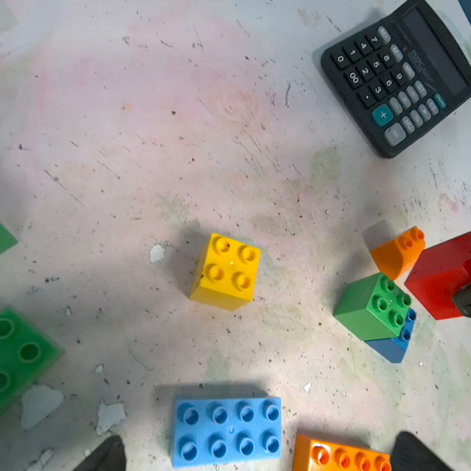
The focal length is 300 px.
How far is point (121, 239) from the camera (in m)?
0.191
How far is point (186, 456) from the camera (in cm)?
15.9
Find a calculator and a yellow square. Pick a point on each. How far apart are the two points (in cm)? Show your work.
Calculator: pixel (397, 70), depth ≈ 30.5 cm
Yellow square: pixel (225, 276), depth ≈ 16.7 cm
Offset across the image ≈ 25.2 cm
Depth offset = 30.5 − 16.7 = 13.8 cm
Total distance = √(offset across the image² + depth offset²) = √(25.2² + 13.8²) = 28.7 cm
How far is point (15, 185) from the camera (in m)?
0.177
